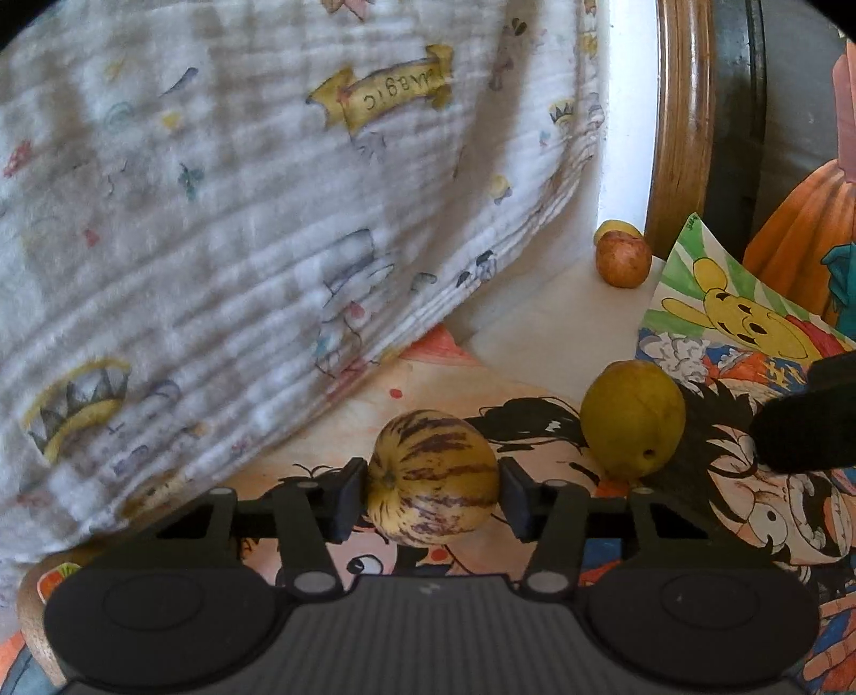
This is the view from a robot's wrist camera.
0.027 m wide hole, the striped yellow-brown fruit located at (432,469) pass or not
no
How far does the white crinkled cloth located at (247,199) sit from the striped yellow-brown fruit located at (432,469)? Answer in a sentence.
The distance separating the striped yellow-brown fruit located at (432,469) and the white crinkled cloth located at (247,199) is roughly 0.098 m.
